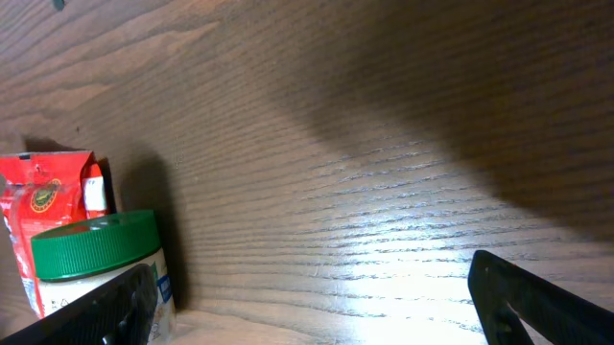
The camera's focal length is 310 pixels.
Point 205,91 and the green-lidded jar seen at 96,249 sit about 11 centimeters from each other.
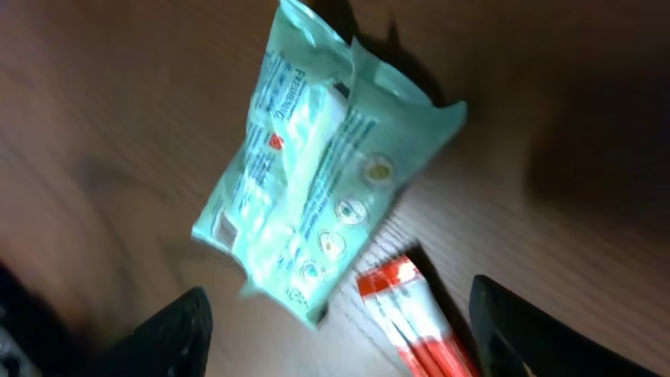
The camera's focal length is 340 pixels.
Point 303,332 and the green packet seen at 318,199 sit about 9 centimeters from each other.
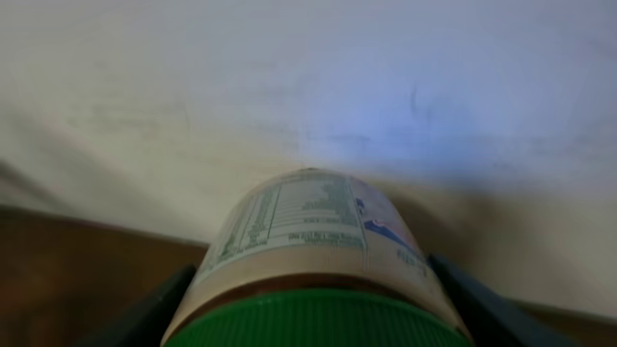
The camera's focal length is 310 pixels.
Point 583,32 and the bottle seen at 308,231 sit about 12 centimeters from each other.
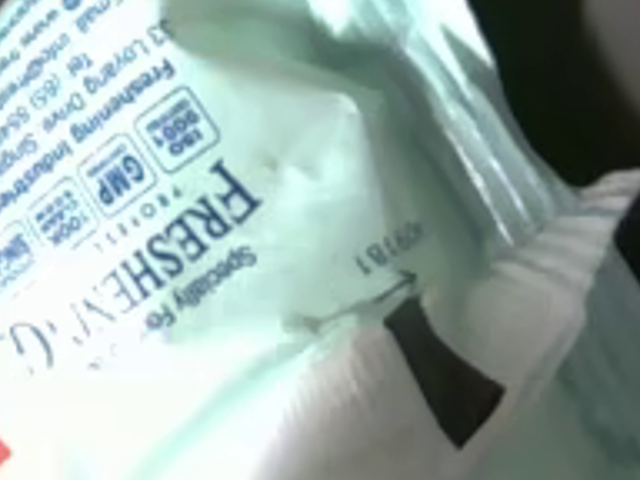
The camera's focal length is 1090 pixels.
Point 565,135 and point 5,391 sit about 5 centimeters from each other.
